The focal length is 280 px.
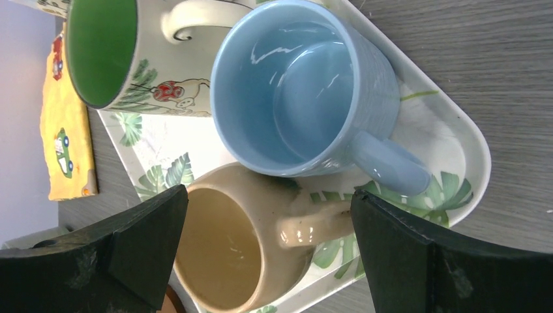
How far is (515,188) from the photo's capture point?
16.6cm

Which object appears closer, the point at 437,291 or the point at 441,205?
the point at 437,291

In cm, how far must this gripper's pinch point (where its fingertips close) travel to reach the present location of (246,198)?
1.7

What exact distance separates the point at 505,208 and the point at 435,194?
3.7 centimetres

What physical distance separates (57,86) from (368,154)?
55.6cm

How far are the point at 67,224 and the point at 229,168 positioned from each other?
20.04 inches

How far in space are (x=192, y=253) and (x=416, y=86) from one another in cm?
19.0

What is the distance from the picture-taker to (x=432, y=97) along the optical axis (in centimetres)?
17.9

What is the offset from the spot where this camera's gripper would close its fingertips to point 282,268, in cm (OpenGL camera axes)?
(0.9, -4.5, -1.3)

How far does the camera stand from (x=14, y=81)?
517 millimetres

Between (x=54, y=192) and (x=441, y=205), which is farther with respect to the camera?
(x=54, y=192)

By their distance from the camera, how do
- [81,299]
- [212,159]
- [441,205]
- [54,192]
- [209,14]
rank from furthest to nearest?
[54,192] > [212,159] > [441,205] > [209,14] > [81,299]

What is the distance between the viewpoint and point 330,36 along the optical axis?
19.2cm

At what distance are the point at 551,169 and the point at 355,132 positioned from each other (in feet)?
0.398

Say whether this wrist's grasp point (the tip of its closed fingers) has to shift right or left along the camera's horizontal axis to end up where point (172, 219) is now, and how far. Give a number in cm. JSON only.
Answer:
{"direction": "left", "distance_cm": 4.3}

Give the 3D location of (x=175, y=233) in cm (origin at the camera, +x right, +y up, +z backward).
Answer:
(-4.6, -3.5, -13.3)

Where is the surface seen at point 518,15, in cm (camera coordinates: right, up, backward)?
(14.1, 8.3, -16.1)

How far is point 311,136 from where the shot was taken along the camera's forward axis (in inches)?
8.65

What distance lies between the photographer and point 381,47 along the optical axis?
0.187m

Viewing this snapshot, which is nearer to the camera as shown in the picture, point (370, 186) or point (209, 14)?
point (209, 14)

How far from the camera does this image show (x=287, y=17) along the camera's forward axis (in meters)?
0.162

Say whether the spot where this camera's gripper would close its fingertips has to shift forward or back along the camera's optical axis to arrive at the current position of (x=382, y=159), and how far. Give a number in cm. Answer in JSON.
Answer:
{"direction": "back", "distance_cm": 2.0}

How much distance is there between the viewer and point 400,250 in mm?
92

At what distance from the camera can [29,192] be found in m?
0.564

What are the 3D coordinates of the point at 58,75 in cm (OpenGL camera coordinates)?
(-36.7, 14.5, -47.7)

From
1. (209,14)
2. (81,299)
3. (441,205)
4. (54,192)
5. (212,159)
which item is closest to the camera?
(81,299)

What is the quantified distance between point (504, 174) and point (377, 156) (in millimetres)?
100
